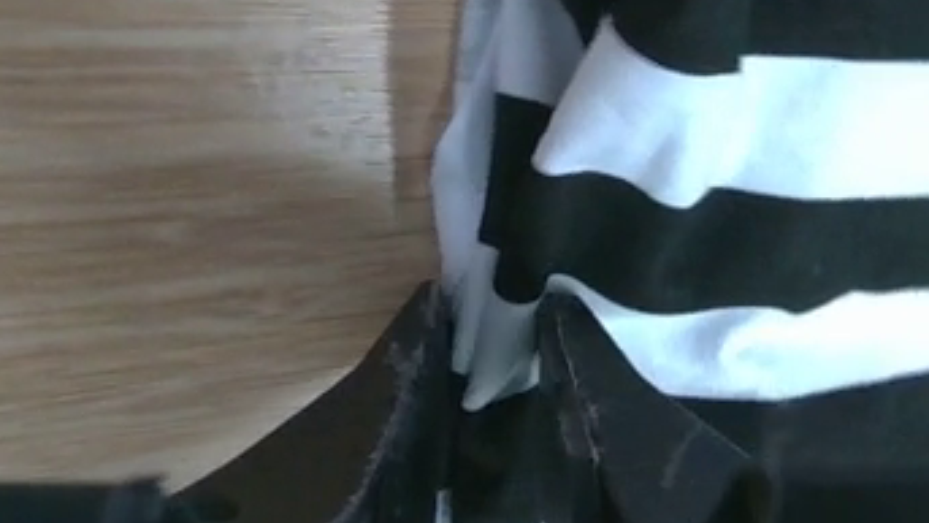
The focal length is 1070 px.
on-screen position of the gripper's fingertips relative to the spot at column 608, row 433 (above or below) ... above
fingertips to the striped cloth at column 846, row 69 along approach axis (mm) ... 26
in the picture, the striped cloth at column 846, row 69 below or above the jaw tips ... above
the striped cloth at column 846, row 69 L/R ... right
